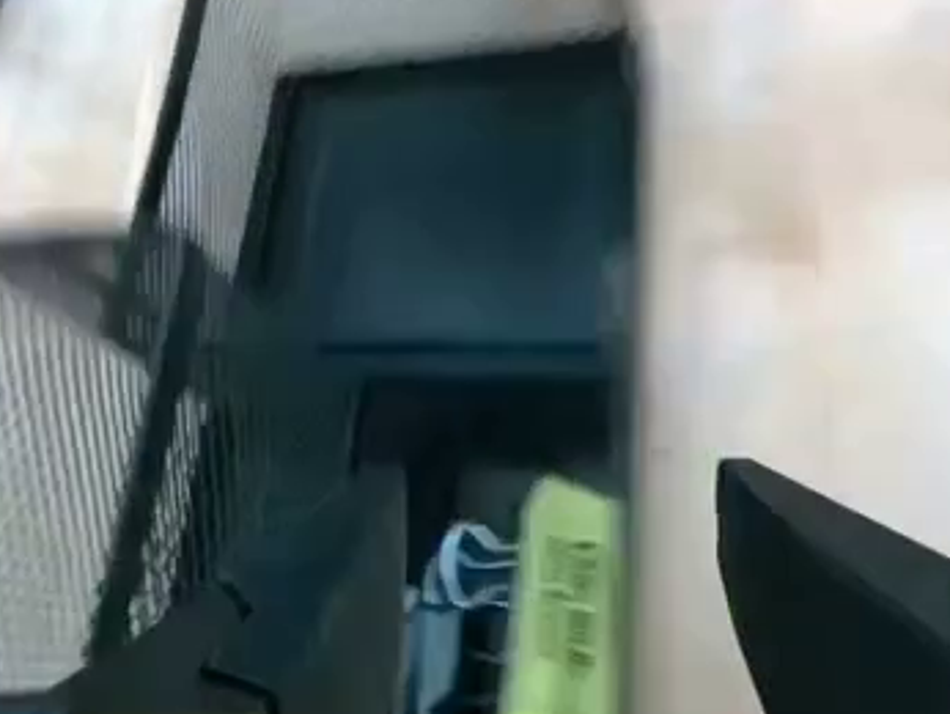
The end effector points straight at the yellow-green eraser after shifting 0.5 cm to the right and 5.2 cm down.
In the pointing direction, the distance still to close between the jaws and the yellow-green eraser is 2.6 cm.
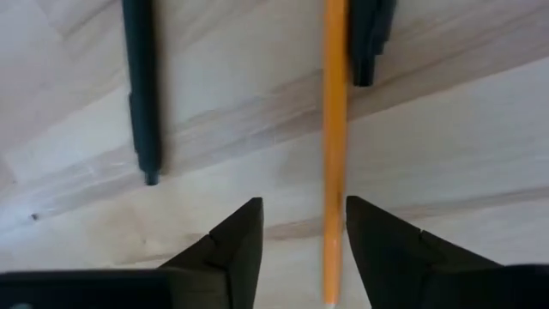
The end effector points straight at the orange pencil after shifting 0.9 cm to the right and 5.3 cm up.
